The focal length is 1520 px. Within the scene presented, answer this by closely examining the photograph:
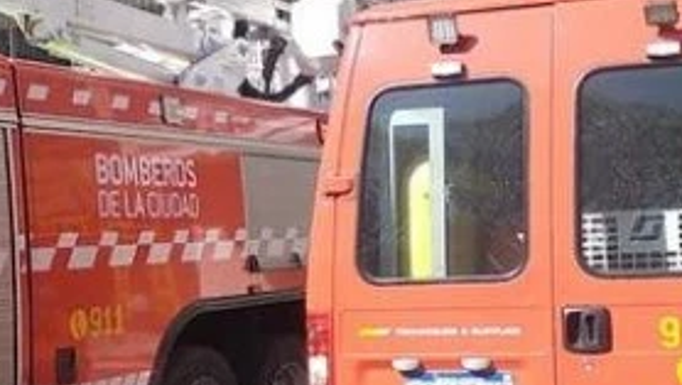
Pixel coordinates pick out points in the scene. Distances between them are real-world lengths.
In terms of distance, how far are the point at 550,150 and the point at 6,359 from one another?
10.8 ft

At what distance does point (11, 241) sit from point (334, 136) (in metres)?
2.49

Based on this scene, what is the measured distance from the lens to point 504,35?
5.50 meters

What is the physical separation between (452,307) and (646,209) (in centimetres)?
76

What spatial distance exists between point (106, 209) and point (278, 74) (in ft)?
11.9

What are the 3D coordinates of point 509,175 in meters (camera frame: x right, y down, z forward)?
(0.60, -0.06, 5.42)

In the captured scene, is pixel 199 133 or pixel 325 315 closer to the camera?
pixel 325 315

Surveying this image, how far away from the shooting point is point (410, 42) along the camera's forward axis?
221 inches

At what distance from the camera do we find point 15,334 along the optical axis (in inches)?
295

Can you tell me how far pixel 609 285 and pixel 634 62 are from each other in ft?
2.54

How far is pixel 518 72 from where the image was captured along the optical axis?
544cm

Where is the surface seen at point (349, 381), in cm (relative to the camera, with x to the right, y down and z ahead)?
(3, 69, 555)

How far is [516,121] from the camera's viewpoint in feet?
17.8

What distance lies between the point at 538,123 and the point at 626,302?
70cm

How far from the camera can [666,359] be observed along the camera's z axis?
16.9 feet

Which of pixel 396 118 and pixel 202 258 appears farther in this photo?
pixel 202 258

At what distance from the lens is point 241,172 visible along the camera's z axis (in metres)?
9.71

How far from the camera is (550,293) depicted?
5.30 meters

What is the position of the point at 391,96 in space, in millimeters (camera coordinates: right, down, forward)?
(184, -351, 5606)

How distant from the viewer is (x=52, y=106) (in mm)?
7883
